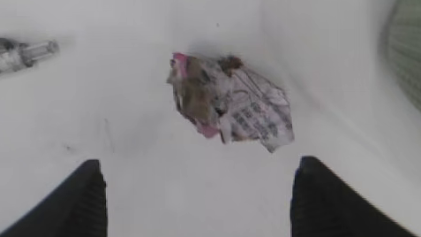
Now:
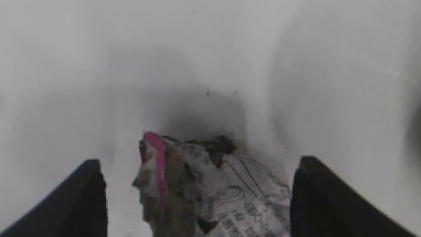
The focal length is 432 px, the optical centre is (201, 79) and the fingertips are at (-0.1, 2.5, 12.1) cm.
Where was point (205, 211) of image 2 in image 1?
[221, 107]
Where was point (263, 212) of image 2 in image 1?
[265, 109]
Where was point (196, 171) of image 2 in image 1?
[211, 76]
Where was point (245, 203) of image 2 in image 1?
[251, 103]
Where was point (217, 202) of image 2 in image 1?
[230, 102]
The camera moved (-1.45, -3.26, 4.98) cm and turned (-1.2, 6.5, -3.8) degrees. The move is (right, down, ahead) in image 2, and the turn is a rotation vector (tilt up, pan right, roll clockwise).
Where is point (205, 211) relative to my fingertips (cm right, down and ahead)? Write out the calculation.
Match in image 1: (221, 107)
Lens distortion: small
Without the rotation = (221, 107) rotated by (1.2, -6.5, 3.8) degrees = (170, 98)
Disparity in y = 98 - 211 = -113 px
Pixels from centre = 98 - 79 = 19 px
Depth = (focal length * move down - pixels from centre * move ahead) / disparity = (432 * (-3.26) - 19 * 4.98) / (-113) = (-1408.32 - 94.62) / (-113) = -1502.94 / (-113) = 13.3 cm
Right of the camera = (x - centre x) * depth / focal length = (205 - 201) * 13.3 / 432 = 0.1 cm
Down from the camera = (y - centre y) * depth / focal length = (211 - 79) * 13.3 / 432 = 4.1 cm
Offset = (right, down, depth) - fingertips = (0.1, 4.1, 13.3) - (-0.1, 2.5, 12.1) = (0.2, 1.6, 1.2) cm
Between the fingers? no
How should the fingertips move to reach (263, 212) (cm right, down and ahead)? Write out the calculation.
Match in image 1: (265, 109)
Lens distortion: small
Without the rotation = (265, 109) rotated by (1.2, -6.5, 3.8) degrees = (214, 102)
Disparity in y = 102 - 212 = -110 px
Pixels from centre = 102 - 79 = 23 px
Depth = (focal length * move down - pixels from centre * move ahead) / disparity = (432 * (-3.26) - 23 * 4.98) / (-110) = (-1408.32 - 114.54) / (-110) = -1522.86 / (-110) = 13.8 cm
Right of the camera = (x - centre x) * depth / focal length = (263 - 201) * 13.8 / 432 = 2.0 cm
Down from the camera = (y - centre y) * depth / focal length = (212 - 79) * 13.8 / 432 = 4.2 cm
Offset = (right, down, depth) - fingertips = (2.0, 4.2, 13.8) - (-0.1, 2.5, 12.1) = (2.1, 1.7, 1.7) cm
Between the fingers? no
